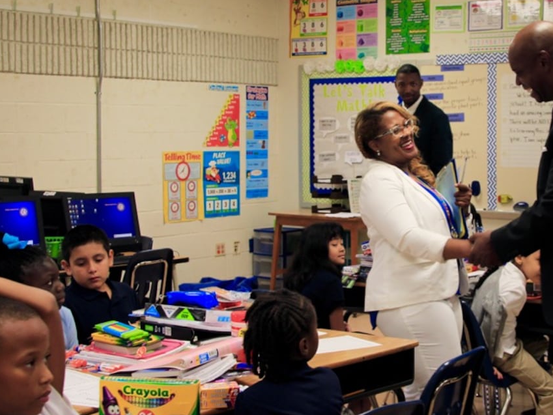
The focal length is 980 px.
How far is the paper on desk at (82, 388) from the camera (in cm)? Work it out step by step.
Opposite edges: (81, 372), (81, 406)
Physical span ~ 10.1 cm
Span in the image = 406 - 372 = 34 px
Depth = focal length * physical span / span in the image = 980 * 10.1 / 34 = 291.1 cm
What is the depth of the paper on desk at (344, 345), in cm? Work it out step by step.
Opposite edges: (316, 351), (380, 344)
Physical span ~ 23.6 cm
Span in the image = sqrt((380 - 316)**2 + (351 - 344)**2) = 64 px
Depth = focal length * physical span / span in the image = 980 * 23.6 / 64 = 361.4 cm
